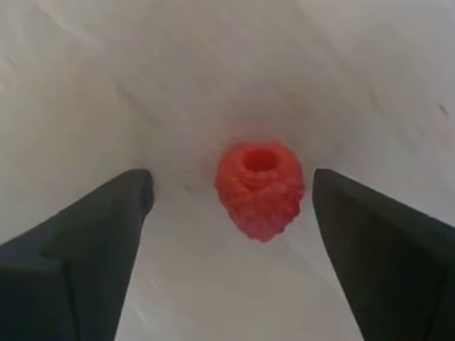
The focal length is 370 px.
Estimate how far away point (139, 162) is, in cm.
9.7
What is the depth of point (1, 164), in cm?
9.3
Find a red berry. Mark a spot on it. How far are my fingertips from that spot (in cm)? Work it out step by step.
Where the fingertips would meet: pixel (227, 197), depth ≈ 10.9 cm
Red berry: pixel (260, 188), depth ≈ 8.6 cm
Forward = object depth - fingertip depth = 8.6 - 10.9 = -2.3 cm
Right of the fingertips ≈ 0.5 cm
Down from the fingertips ≈ -0.6 cm
Distance = sqrt(forward^2 + right^2 + down^2) = sqrt((-2.3)^2 + 0.5^2 + (-0.6)^2) = 2.4 cm
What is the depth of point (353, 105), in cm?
9.7
